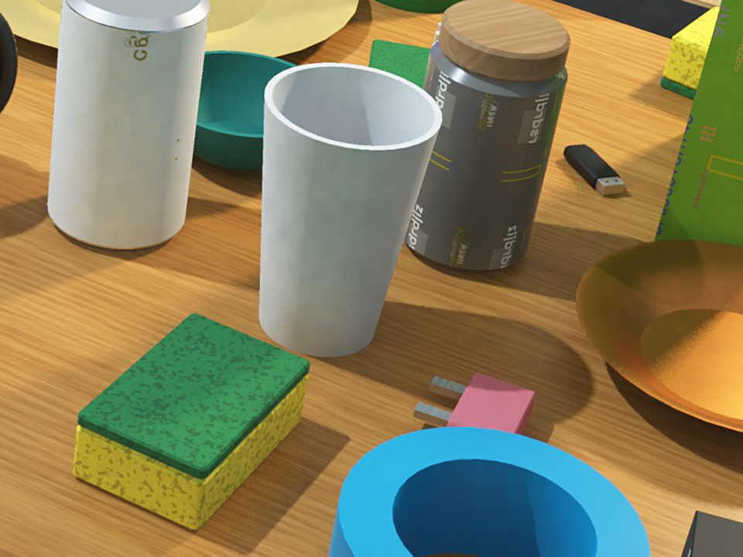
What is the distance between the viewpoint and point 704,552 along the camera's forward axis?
71.0 cm

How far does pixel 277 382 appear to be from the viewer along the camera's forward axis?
0.751 m

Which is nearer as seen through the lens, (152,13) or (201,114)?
(152,13)

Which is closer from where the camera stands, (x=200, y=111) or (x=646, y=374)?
(x=646, y=374)

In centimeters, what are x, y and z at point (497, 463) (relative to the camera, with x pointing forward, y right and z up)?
(70.5, 4.8, -7.1)

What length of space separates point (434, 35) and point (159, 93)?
13.19 inches

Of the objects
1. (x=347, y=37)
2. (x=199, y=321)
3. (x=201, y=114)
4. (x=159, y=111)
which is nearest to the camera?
(x=199, y=321)

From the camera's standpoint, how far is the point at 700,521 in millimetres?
725

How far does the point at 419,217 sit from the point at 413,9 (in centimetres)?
29.0

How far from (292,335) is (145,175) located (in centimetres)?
10.4

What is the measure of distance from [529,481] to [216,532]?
0.123 metres

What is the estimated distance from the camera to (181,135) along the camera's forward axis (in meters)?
0.851

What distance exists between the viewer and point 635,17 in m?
2.767

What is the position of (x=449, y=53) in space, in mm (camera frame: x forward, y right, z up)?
(853, 36, 104)

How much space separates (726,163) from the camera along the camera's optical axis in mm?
909

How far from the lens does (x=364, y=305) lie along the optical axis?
0.816 meters

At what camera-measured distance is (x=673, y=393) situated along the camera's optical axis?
0.837 metres
